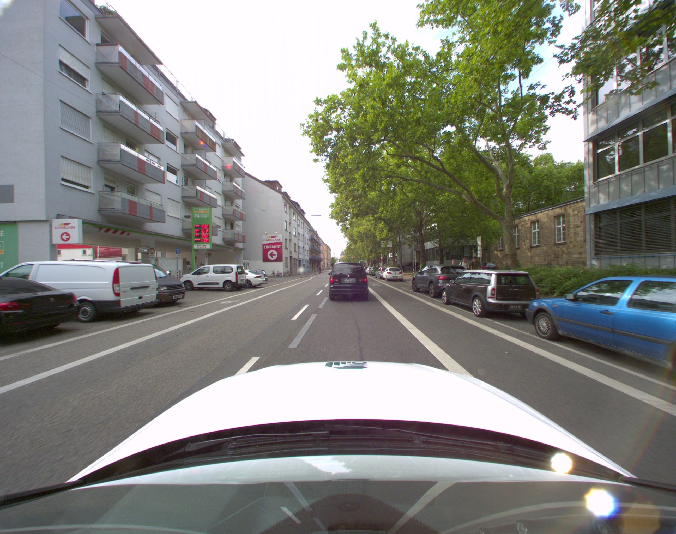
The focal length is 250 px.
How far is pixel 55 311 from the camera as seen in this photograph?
6.32 meters

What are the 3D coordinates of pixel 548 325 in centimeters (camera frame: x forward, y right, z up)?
(531, 431, -124)

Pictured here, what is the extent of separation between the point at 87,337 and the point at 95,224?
1175cm

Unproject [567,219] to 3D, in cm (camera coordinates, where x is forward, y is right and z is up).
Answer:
(2683, 2386, 477)

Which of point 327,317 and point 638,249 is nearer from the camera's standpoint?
point 327,317

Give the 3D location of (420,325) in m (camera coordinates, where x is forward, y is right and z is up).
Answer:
(6.48, 1.98, -1.52)

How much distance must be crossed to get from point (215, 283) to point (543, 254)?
3521 centimetres

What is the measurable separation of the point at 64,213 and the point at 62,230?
1147mm

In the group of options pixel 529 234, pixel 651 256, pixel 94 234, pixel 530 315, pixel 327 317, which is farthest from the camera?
pixel 529 234

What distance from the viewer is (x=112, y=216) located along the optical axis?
1565 cm

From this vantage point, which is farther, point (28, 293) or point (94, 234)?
point (94, 234)

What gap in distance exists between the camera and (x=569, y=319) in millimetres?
4762

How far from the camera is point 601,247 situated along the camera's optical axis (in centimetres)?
1277

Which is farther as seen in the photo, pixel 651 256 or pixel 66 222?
pixel 66 222

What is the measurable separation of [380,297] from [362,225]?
38353 mm

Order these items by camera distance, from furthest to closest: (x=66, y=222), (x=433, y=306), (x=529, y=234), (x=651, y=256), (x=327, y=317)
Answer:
(x=529, y=234) → (x=66, y=222) → (x=651, y=256) → (x=433, y=306) → (x=327, y=317)

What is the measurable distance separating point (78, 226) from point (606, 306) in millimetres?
19342

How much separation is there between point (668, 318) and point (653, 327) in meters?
0.19

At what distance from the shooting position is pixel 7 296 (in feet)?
18.8

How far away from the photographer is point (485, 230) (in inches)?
1206

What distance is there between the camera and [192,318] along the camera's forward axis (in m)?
8.11

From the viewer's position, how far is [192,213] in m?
24.0

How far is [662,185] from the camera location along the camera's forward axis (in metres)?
10.4
